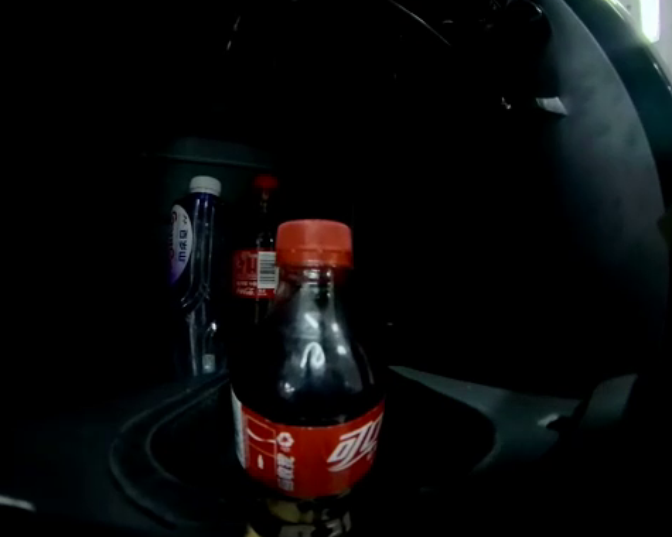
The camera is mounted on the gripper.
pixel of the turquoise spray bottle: not in this picture
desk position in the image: no desk in view
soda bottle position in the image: [306, 385]
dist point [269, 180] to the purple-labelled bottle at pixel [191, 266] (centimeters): 12
